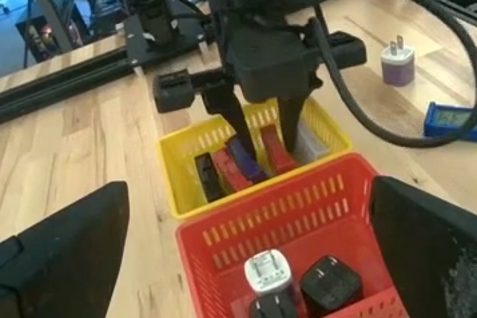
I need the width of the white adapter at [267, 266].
Side to side, the width of the white adapter at [267, 266] is about 1.2 inches.

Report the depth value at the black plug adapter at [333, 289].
The black plug adapter at [333, 289] appears at a camera distance of 10.6 inches.

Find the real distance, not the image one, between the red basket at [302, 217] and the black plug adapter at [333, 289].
The 3D distance between the red basket at [302, 217] and the black plug adapter at [333, 289] comes to 3.1 inches.

